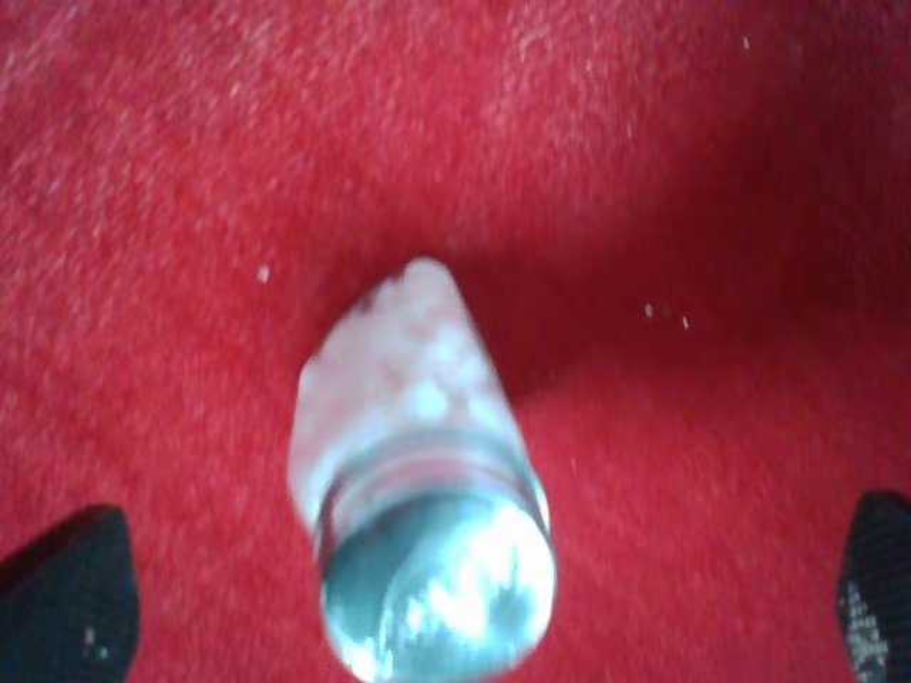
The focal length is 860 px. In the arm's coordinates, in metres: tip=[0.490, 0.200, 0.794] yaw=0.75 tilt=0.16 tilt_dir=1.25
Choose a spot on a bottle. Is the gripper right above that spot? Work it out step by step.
Bottle: pixel (420, 470)
Spot straight below the gripper: (487, 556)
Gap right in the image ≈ -0.010 m
Gap up in the image ≈ 0.015 m
Image right, in the arm's axes = (cos(yaw), sin(yaw)) = (cos(0.75), sin(0.75)) = (0.732, 0.682)
Image up, in the arm's axes = (-sin(yaw), cos(yaw)) = (-0.682, 0.732)
Move = gap right × image right + gap up × image up = -0.010 × (0.732, 0.682) + 0.015 × (-0.682, 0.732) = (-0.018, 0.004) m
Goal = tip + move = (0.490, 0.200) + (-0.018, 0.004) = (0.472, 0.204) m
Distance to move = √((-0.018)² + 0.004²) = 0.018 m
Lined up (within 0.02 m)? 0.018 < 0.02, so yes
